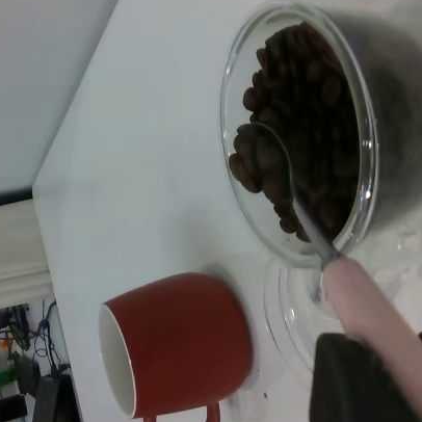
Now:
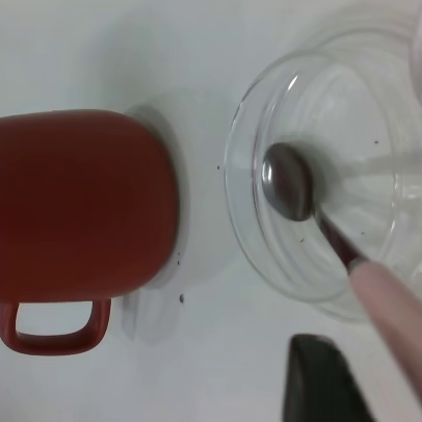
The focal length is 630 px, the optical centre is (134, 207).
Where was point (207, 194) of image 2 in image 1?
[265, 323]
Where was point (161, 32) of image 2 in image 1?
[215, 217]
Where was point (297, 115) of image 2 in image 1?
[302, 276]
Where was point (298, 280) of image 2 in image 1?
hidden
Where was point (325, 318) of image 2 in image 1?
hidden
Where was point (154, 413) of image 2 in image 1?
out of view
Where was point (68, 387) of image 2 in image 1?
out of view
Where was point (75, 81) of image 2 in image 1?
[164, 243]
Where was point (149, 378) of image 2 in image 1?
out of view
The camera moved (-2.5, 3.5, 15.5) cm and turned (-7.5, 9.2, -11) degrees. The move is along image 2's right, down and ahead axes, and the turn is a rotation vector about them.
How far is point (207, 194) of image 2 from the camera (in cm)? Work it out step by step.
Same point in image 1: (265, 323)
Lens distortion: small
With the camera's turn undone = (265, 323) rotated by (7.5, -9.2, 11) degrees = (145, 251)
Shift in x = 145 - 207 = -62 px
Pixels from centre = 145 - 134 = 11 px
Depth = (focal length * move right - pixels from centre * move ahead) / shift = (630 * (-2.5) - 11 * 15.5) / (-62) = (-1575 - 170.5) / (-62) = -1745.5 / (-62) = 28.2 cm
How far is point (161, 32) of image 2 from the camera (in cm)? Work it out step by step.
Same point in image 1: (215, 217)
Lens distortion: small
With the camera's turn undone = (215, 217) rotated by (7.5, -9.2, 11) degrees = (119, 140)
Shift in y = 140 - 32 = 108 px
Pixels from centre = 140 - 207 = -67 px
Depth = (focal length * move down - pixels from centre * move ahead) / shift = (630 * 3.5 - (-67) * 15.5) / 108 = (2205 - (-1038.5)) / 108 = 3243.5 / 108 = 30.0 cm
